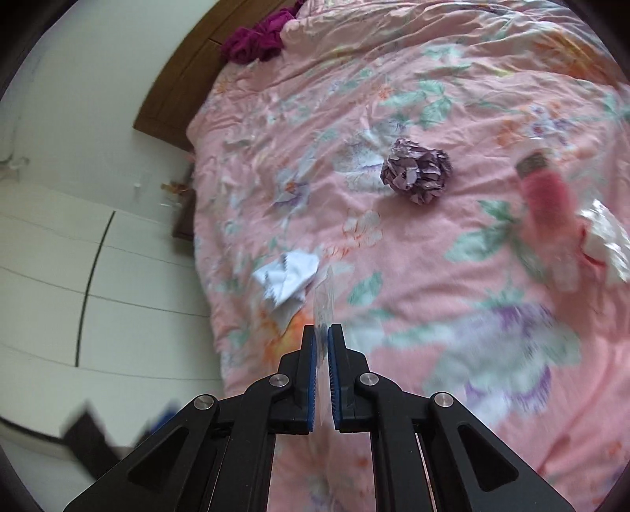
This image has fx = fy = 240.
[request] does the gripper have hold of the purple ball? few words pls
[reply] no, not touching it
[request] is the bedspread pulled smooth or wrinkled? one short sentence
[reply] The bedspread is wrinkled.
[request] From the camera's point of view, which is nearer: the spot at pixel x=254, y=315 or the white crumpled paper located at x=288, y=280? Reply in plain English.
[reply] The white crumpled paper located at x=288, y=280.
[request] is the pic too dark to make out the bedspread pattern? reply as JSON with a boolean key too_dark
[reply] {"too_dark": false}
